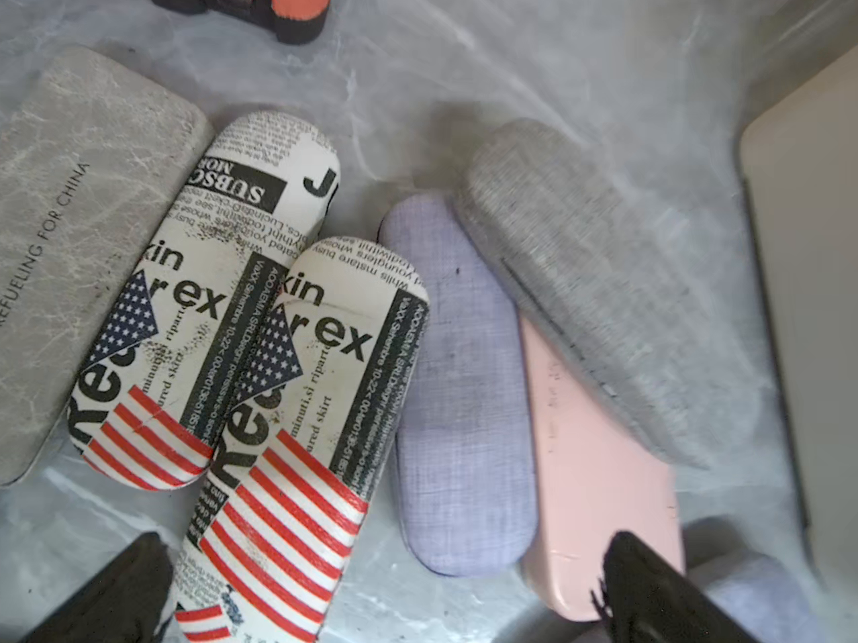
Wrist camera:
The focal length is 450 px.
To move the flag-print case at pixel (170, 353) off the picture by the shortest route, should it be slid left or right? Left
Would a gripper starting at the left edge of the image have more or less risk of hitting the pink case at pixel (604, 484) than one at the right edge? Less
